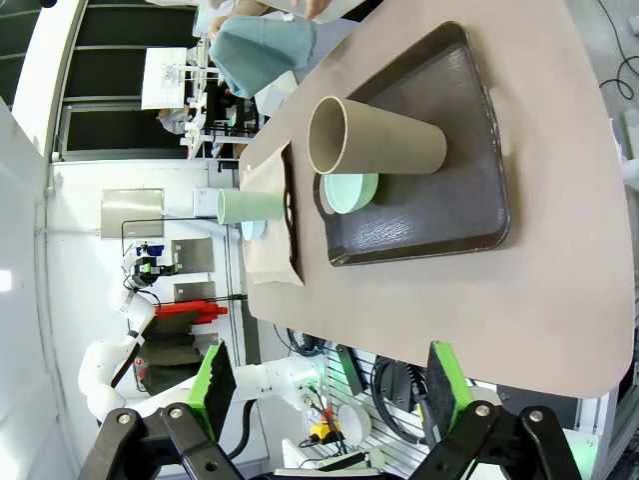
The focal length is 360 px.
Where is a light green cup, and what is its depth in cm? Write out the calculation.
Pixel: (238, 205)
Edges: (250, 192), (250, 220)
Size in pixels = 220 − 192 = 28 px
Physical size ≈ 6.9 cm
Depth = focal length × physical size ÷ size in pixels = 360 × 6.9 ÷ 28 = 88.7 cm
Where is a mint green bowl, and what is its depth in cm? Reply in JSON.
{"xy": [349, 190], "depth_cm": 54.8}
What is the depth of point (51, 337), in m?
3.092
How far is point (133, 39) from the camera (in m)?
3.631
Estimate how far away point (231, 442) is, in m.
3.973
